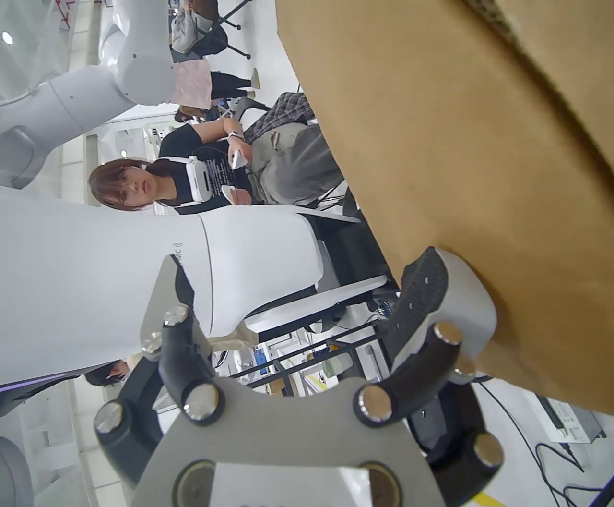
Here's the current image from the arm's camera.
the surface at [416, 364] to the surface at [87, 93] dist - 55.9cm
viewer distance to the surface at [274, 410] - 5.5cm
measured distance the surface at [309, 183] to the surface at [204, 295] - 56.4cm
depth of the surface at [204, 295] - 31.4cm
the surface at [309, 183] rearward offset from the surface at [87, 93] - 43.0cm
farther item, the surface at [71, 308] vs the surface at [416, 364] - the surface at [71, 308]
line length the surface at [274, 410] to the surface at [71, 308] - 30.8cm
